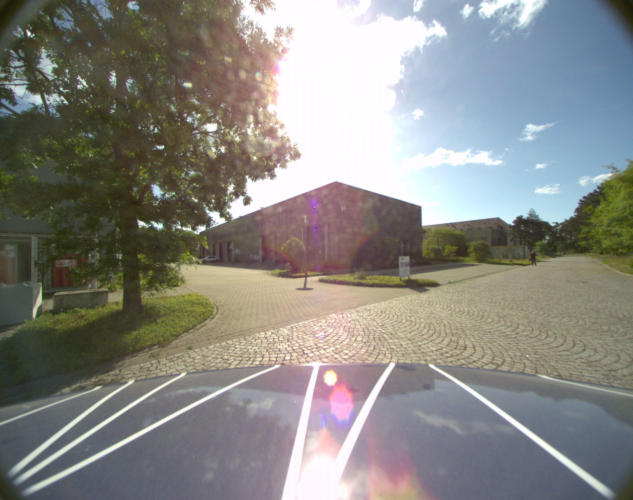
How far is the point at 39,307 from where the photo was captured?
554 centimetres

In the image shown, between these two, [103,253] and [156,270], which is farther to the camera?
[156,270]

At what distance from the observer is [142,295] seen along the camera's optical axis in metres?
5.52

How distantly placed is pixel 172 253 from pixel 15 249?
7.20 meters

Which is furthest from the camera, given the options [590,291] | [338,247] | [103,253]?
[338,247]

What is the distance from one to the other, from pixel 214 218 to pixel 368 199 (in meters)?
28.5

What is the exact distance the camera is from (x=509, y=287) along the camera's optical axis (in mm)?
10276

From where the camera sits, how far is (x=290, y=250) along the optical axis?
710 inches

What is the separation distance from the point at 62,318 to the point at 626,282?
23.7 meters

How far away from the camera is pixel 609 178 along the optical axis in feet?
54.8

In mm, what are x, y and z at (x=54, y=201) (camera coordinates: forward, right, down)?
(5510, -6537, -1258)

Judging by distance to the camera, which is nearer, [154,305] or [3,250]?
[154,305]

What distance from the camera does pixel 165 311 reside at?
5.76 meters

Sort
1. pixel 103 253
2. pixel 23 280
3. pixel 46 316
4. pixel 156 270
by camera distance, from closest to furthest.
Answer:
pixel 103 253
pixel 156 270
pixel 46 316
pixel 23 280

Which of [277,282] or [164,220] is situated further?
[277,282]

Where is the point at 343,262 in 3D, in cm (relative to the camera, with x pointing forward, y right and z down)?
(2474, 285, 110)

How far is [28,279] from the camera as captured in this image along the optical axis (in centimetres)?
848

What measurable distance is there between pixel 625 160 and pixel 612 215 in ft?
15.4

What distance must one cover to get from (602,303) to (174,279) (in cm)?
1260

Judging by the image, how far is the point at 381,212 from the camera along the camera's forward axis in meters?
33.2

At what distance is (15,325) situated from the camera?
486cm

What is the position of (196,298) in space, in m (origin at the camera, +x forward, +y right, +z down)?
(7.52, -4.09, 1.56)

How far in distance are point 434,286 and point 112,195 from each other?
11.4 meters
